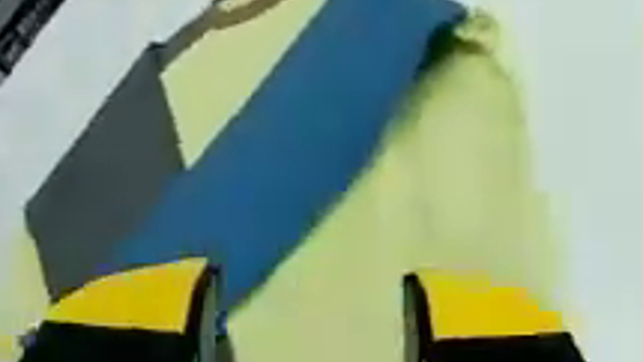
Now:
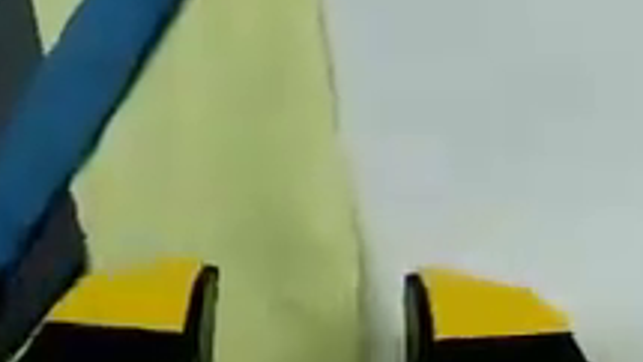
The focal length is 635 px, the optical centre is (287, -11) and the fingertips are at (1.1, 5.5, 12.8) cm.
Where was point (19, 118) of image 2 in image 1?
[151, 224]
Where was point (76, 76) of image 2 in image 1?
[229, 202]
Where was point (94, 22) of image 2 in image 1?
[252, 147]
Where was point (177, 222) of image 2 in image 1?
out of view
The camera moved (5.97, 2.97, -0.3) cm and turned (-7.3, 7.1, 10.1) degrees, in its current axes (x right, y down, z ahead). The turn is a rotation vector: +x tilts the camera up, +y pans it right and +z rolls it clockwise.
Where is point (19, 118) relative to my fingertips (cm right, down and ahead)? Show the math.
Match in image 1: (151, 224)
Lens distortion: too large to triangulate
Depth ≈ 33.7 cm
Right of the camera ≈ -15.4 cm
Down from the camera ≈ 7.4 cm
From the fingertips = (right, down, depth) − fingertips = (-15.4, 7.4, 33.7) − (1.1, 5.5, 12.8) = (-16.5, 1.9, 20.9) cm
Between the fingers? no
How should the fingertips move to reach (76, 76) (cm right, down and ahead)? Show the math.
Match in image 1: (229, 202)
Lens distortion: too large to triangulate
Depth ≈ 31.3 cm
Right of the camera ≈ -10.9 cm
Down from the camera ≈ 4.5 cm
From the fingertips = (right, down, depth) − fingertips = (-10.9, 4.5, 31.3) − (1.1, 5.5, 12.8) = (-12.0, -1.0, 18.5) cm
Between the fingers? no
